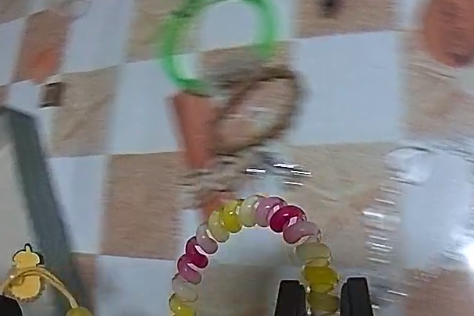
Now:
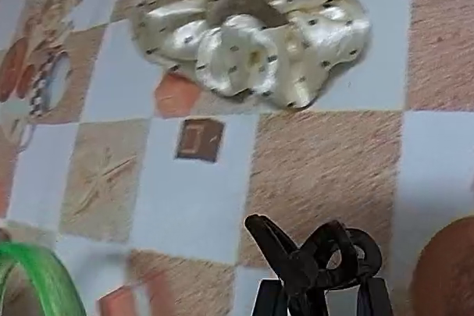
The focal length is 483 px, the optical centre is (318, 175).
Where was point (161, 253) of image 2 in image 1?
[228, 48]
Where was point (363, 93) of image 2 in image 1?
out of view
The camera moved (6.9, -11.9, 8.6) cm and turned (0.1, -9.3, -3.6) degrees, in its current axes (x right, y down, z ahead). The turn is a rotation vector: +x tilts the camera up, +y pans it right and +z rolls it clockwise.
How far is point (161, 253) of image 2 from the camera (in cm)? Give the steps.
Match in image 1: (228, 48)
Lens distortion: too large to triangulate
Estimated depth ≈ 21.4 cm
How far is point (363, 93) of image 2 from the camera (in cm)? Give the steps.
Match in image 1: out of view, so can't triangulate
Estimated depth ≈ 19.1 cm
